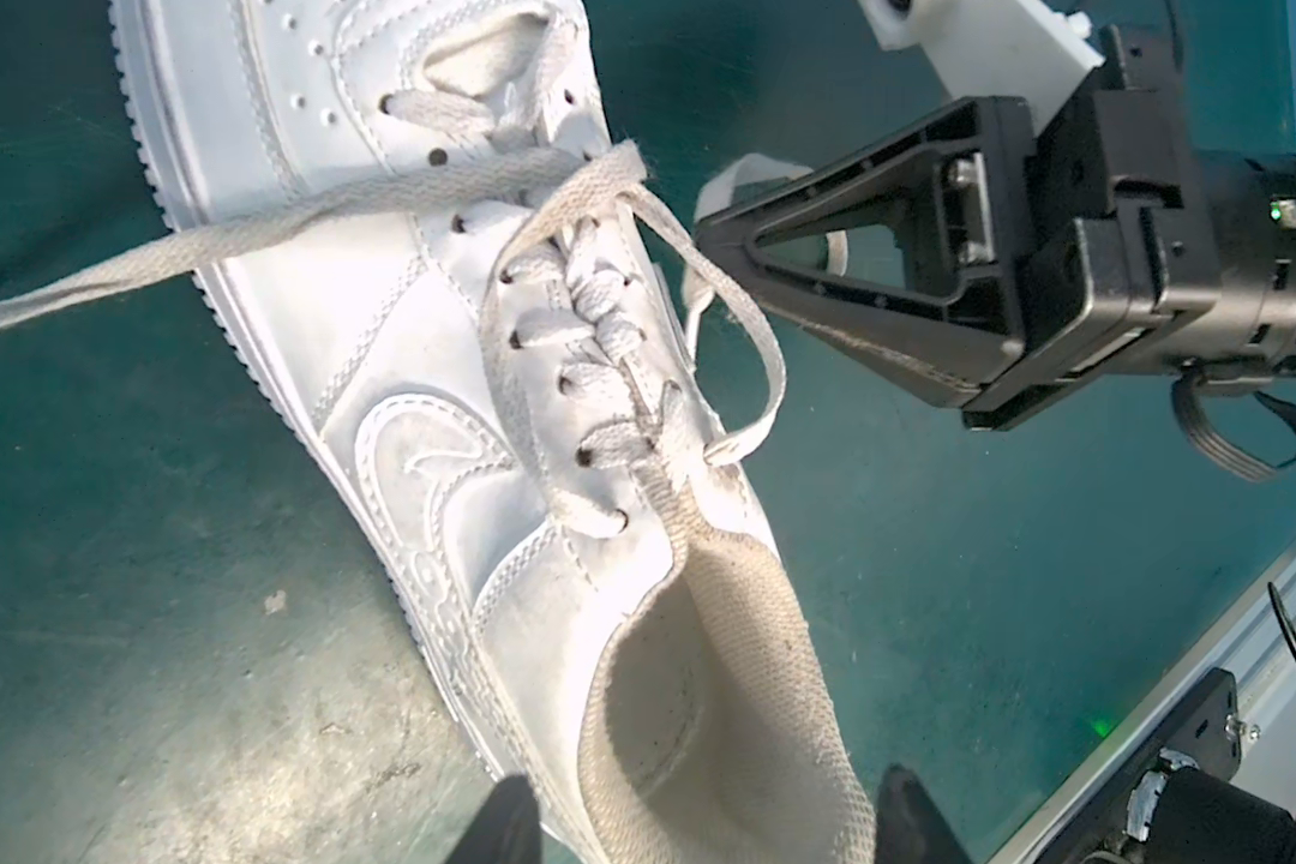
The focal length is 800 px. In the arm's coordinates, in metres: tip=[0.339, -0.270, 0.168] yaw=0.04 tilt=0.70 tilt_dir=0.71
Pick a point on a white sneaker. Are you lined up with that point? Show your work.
White sneaker: pixel (348, 16)
Where the gripper would land if lowered straight down: (458, 586)
Error right in the picture ≈ -0.017 m
Error up in the picture ≈ 0.107 m
Picture right, in the arm's axes = (cos(yaw), sin(yaw)) = (cos(0.04), sin(0.04)) = (0.999, 0.040)
Picture up, in the arm's axes = (-sin(yaw), cos(yaw)) = (-0.040, 0.999)
Move = error right × picture right + error up × picture up = -0.017 × (0.999, 0.040) + 0.107 × (-0.040, 0.999) = (-0.021, 0.106) m
Target = tip + move = (0.339, -0.270) + (-0.021, 0.106) = (0.318, -0.164) m
Distance to move = √((-0.021)² + 0.106²) = 0.108 m
Lined up (within 0.02 m)? 0.108 ≥ 0.02, so no
